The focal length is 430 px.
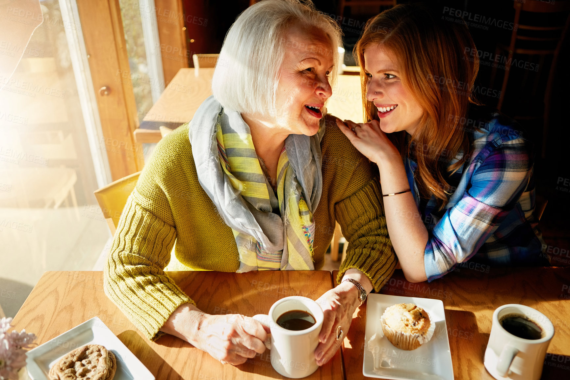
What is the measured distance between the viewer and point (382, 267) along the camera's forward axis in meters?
1.30

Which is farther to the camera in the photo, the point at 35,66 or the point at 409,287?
the point at 35,66

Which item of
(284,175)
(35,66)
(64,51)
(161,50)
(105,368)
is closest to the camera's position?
(105,368)

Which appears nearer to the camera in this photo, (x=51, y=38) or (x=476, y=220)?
(x=476, y=220)

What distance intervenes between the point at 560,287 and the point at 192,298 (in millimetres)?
1065

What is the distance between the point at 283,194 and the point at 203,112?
38cm

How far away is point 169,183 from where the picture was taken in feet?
4.27

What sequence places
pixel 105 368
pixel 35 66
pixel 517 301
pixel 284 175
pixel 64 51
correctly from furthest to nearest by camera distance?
pixel 64 51, pixel 35 66, pixel 284 175, pixel 517 301, pixel 105 368

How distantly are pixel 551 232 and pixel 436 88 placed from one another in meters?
2.36

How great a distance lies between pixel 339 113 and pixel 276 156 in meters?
1.12

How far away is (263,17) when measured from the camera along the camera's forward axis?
124 cm

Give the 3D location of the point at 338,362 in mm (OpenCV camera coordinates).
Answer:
(128, 410, 1019)

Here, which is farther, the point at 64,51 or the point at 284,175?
the point at 64,51

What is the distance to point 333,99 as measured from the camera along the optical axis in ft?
8.91

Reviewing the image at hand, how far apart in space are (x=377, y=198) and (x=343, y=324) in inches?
19.9

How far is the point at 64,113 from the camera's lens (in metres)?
2.44

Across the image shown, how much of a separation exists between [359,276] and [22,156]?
1.69 meters

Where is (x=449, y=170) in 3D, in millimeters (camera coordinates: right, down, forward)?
(529, -64, 1375)

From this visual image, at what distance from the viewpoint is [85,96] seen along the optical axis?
2766 millimetres

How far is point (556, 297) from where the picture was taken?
1.21 meters

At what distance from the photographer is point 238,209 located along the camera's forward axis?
1313 millimetres

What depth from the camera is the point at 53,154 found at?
2.31m

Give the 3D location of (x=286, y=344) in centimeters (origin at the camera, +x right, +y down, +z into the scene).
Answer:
(0, 33, 92)
